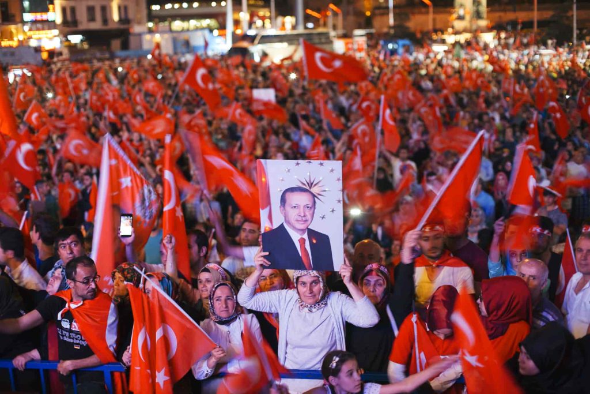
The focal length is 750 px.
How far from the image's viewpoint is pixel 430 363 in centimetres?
357

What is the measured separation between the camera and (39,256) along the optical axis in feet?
18.1

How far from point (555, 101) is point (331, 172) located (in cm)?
832

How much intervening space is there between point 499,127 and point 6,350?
9978 millimetres

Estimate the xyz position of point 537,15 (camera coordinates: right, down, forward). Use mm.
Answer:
(4593, -3422, 14195)

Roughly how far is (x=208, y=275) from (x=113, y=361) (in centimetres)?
67

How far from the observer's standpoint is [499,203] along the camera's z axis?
298 inches

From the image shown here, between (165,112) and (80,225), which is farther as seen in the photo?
(165,112)

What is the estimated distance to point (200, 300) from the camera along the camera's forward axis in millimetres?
4566

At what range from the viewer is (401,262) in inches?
154

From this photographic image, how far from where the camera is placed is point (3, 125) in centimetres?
712

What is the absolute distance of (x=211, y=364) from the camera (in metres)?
3.80

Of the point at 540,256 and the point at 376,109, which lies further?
the point at 376,109

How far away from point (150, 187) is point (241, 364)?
6.80 feet

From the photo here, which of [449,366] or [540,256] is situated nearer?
[449,366]

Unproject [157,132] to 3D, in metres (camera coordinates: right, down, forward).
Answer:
(-1.86, -0.87, 10.16)

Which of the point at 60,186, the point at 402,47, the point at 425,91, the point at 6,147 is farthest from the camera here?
the point at 402,47

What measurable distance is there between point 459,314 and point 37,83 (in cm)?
2107

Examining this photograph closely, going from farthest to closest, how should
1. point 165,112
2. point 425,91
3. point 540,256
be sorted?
point 425,91
point 165,112
point 540,256

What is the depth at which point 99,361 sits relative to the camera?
393 cm

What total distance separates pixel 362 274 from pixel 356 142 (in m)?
5.62

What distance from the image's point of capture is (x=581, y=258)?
4.13 meters

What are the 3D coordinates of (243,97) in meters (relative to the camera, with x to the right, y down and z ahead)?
(-1.34, -2.59, 19.50)
